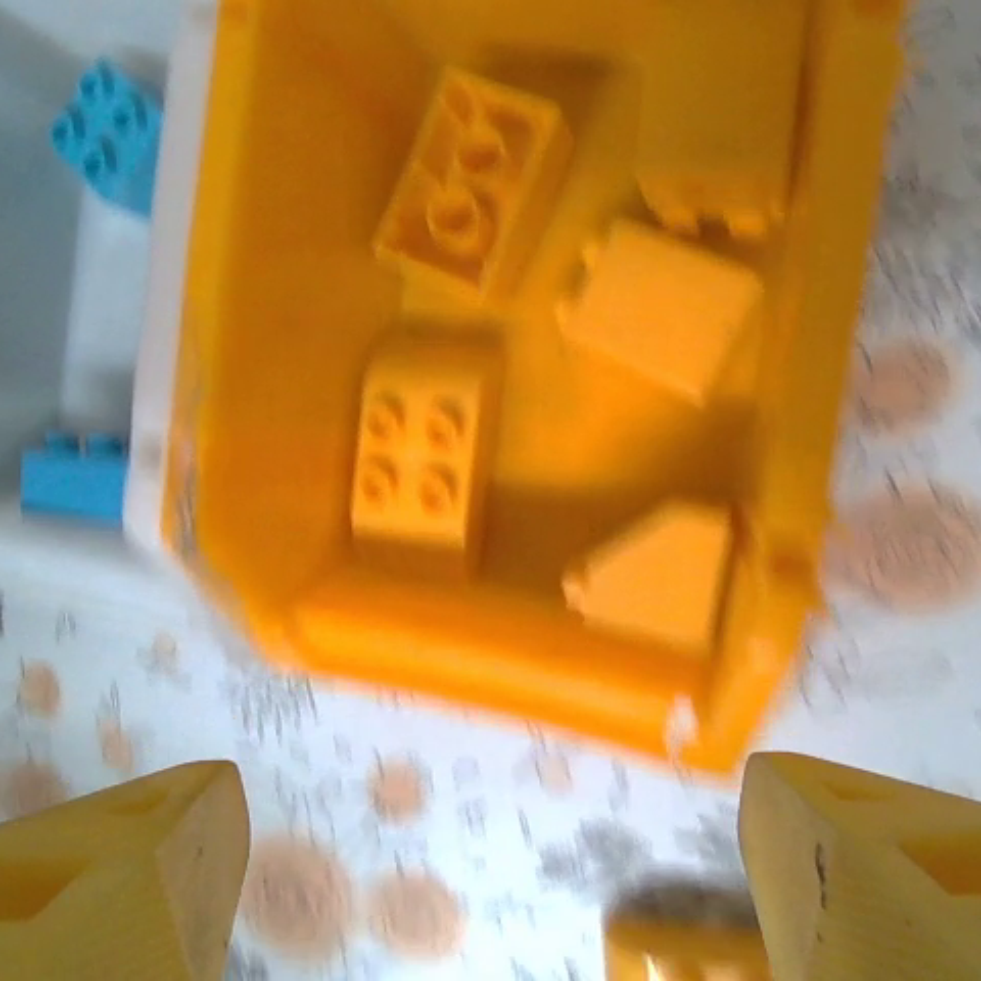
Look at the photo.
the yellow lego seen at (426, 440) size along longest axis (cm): 6
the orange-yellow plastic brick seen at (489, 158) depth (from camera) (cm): 19
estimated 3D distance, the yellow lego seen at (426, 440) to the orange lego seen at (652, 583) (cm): 7
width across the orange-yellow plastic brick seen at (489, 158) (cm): 4
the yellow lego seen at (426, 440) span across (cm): 3
